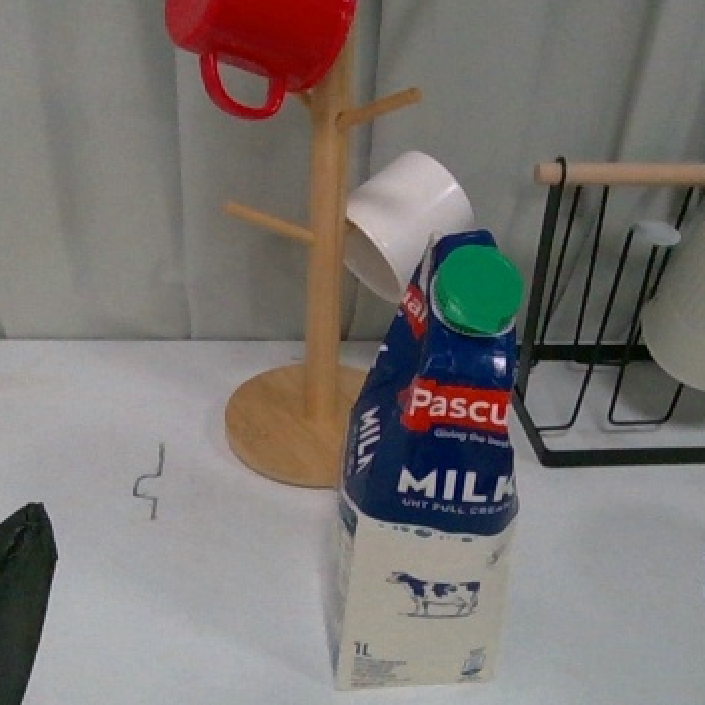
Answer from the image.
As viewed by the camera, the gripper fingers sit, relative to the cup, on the right.
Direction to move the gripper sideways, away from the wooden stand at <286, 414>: right.
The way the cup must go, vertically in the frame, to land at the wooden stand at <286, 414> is down.
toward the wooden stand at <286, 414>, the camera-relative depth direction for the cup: farther
